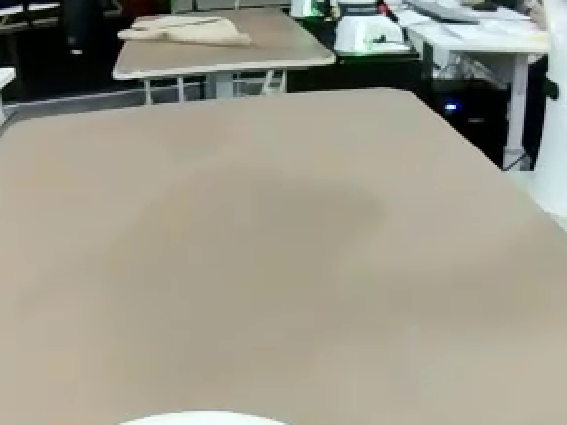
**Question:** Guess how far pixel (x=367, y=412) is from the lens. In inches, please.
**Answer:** 14.9 inches

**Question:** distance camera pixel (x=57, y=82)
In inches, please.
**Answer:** 183.3 inches

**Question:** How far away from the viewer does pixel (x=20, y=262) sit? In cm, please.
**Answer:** 56.2 centimeters

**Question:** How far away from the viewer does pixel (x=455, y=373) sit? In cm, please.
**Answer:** 41.1 centimeters

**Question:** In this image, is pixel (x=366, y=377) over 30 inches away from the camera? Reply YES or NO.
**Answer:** NO

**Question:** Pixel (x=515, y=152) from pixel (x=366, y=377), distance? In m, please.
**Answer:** 1.911 meters

